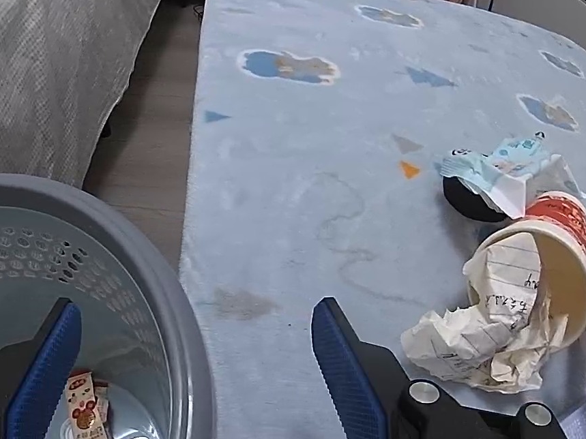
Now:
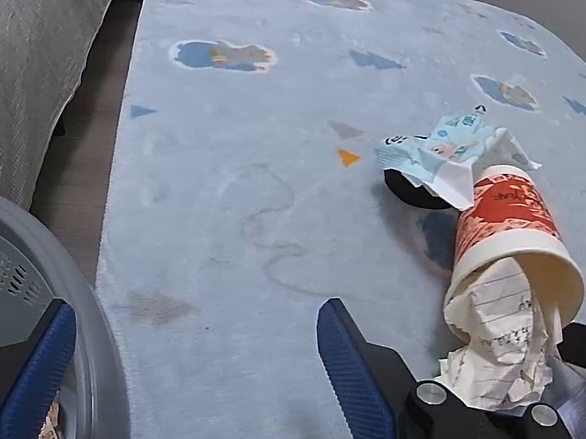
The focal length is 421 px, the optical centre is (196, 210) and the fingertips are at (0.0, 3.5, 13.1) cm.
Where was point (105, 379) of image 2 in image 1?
[198, 370]
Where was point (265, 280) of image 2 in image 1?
[340, 282]
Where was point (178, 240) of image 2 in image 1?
[258, 242]
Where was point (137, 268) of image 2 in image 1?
[221, 267]
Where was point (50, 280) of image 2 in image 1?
[140, 275]
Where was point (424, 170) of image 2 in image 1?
[484, 180]
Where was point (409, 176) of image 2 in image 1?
[470, 184]
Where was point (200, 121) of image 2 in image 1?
[272, 129]
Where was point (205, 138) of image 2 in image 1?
[278, 145]
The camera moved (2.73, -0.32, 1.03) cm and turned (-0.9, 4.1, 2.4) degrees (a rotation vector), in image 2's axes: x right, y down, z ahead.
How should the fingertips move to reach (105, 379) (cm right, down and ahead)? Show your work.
Same point in image 1: (198, 370)
Lens distortion: too large to triangulate
Depth by eye ~ 14.9 cm
Right of the camera ~ -3.5 cm
Down from the camera ~ 6.5 cm
From the fingertips = (right, down, depth) - fingertips = (-3.5, 6.5, 14.9) - (0.0, 3.5, 13.1) = (-3.5, 3.0, 1.8) cm
Between the fingers? no
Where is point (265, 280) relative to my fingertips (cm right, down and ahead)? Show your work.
Same point in image 1: (340, 282)
Lens distortion: too large to triangulate
Depth by eye ~ 19.9 cm
Right of the camera = (x - centre x) * depth / focal length = (265 - 196) * 19.9 / 421 = 3.3 cm
Down from the camera = (y - centre y) * depth / focal length = (280 - 210) * 19.9 / 421 = 3.3 cm
From the fingertips = (right, down, depth) - fingertips = (3.3, 3.3, 19.9) - (0.0, 3.5, 13.1) = (3.3, -0.2, 6.8) cm
Between the fingers? no
